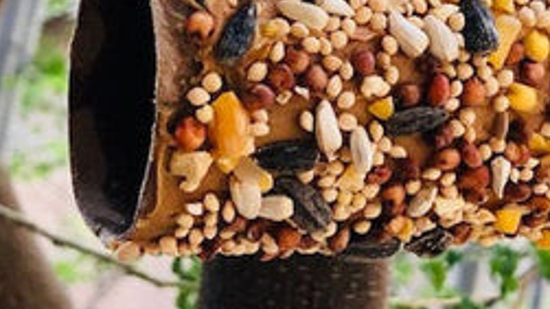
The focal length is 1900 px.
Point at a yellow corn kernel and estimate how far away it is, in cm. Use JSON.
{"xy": [231, 130], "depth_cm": 26.7}
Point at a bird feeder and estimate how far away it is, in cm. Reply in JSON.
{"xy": [413, 79], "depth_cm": 28.0}
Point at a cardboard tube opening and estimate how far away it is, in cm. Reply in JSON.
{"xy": [112, 99], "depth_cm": 29.0}
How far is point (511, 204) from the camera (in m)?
0.30
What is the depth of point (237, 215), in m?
0.28
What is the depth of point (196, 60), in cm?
26.7
